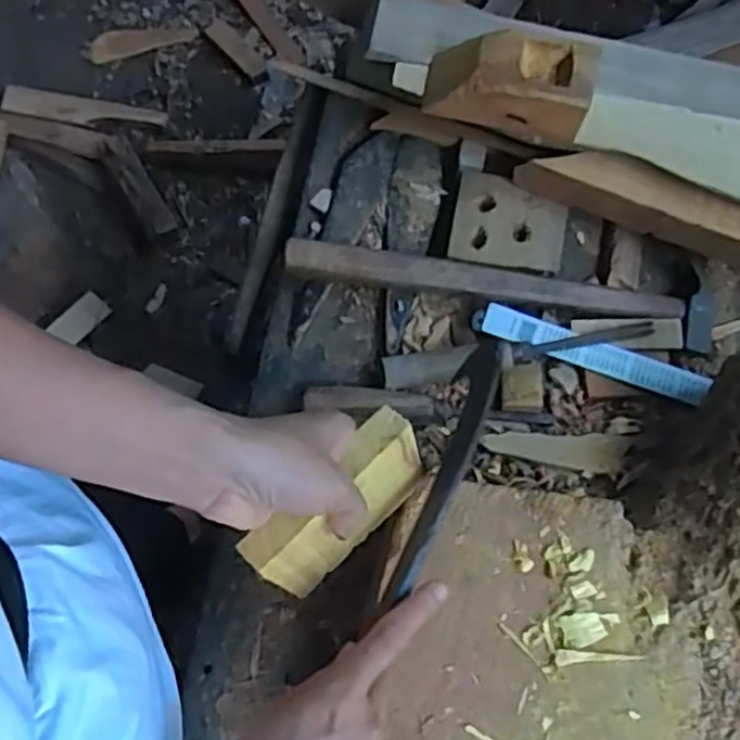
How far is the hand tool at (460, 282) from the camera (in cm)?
68.1
